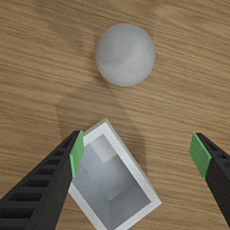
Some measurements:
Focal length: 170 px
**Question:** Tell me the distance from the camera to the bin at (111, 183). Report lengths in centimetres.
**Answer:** 22.8 cm.

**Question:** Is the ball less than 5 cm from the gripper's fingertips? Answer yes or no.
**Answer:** No.

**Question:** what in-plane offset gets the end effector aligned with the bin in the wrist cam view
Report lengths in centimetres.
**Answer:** 2.8 cm to the left, 11.1 cm down.

